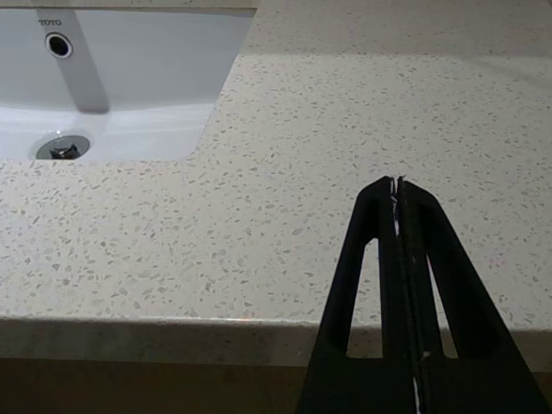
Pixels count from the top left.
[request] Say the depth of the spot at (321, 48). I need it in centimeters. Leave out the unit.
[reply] 44.1
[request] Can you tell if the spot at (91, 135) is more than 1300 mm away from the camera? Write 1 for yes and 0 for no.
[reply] 0
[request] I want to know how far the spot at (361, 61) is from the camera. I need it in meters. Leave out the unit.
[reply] 0.415
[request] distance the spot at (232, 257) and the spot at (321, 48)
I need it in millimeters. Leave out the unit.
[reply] 243
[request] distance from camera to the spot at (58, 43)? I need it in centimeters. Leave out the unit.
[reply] 62.0
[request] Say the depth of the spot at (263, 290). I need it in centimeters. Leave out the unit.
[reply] 25.0
